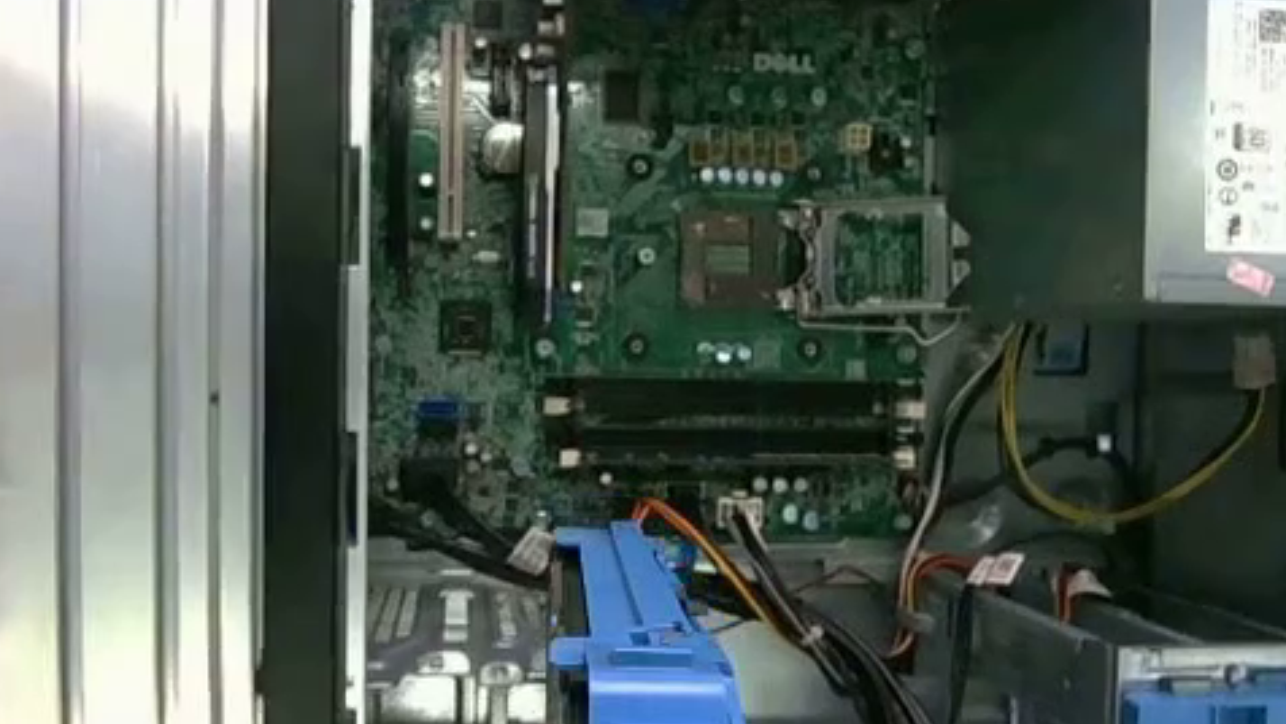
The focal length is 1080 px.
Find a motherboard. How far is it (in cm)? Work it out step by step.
Position in the image: (660, 260)
Opposite edges: (656, 496), (666, 7)
Span in the image = √((666 − 656)² + (496 − 7)²) = 489 px
True span ≈ 20.5 cm
Depth = focal length × true span ÷ span in the image = 1080 × 20.5 ÷ 489 = 45.3 cm
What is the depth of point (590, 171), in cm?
44.7
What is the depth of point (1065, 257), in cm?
36.7
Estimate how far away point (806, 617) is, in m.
0.408
